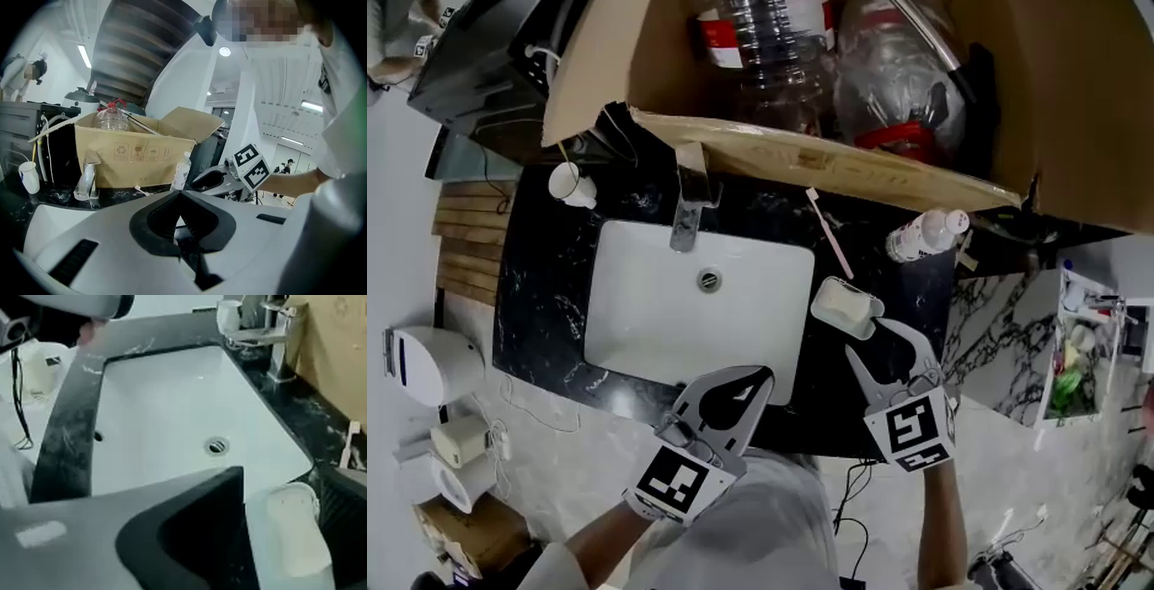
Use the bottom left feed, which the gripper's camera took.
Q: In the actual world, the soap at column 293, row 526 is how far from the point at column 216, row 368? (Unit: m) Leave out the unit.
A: 0.452
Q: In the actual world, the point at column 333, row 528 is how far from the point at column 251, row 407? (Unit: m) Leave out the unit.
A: 0.331
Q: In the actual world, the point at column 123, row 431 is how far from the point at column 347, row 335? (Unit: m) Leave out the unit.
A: 0.416
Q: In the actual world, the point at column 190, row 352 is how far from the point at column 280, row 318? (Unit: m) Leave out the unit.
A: 0.290
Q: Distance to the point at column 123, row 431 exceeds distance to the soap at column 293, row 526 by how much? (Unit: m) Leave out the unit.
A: 0.227
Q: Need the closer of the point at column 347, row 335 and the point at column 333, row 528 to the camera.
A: point at column 333, row 528
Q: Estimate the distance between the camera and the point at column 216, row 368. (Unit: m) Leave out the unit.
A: 0.555
